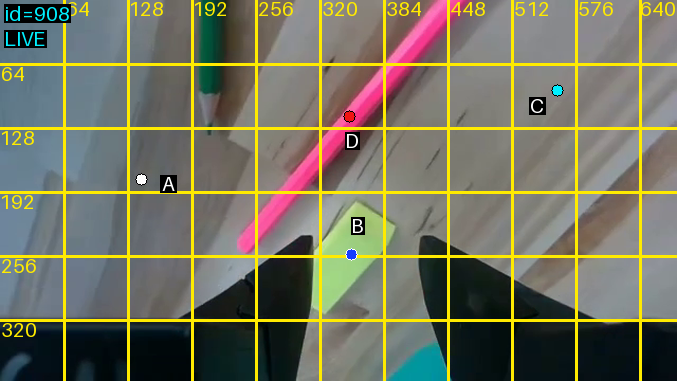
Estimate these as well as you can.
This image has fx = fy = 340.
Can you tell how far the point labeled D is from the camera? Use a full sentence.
The depth of the point labeled D is 0.12 m.
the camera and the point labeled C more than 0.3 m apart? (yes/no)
no
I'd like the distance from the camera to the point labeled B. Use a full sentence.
Along the camera's viewing axis, the point labeled B is 0.14 m out.
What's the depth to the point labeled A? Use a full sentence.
Relative to the camera, the point labeled A sits at a depth of 0.13 m.
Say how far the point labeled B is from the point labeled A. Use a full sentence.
Between the point labeled B and the point labeled A, the distance is 0.09 m.
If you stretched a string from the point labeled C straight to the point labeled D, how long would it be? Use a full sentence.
Between the point labeled C and the point labeled D, the distance is 0.07 m.
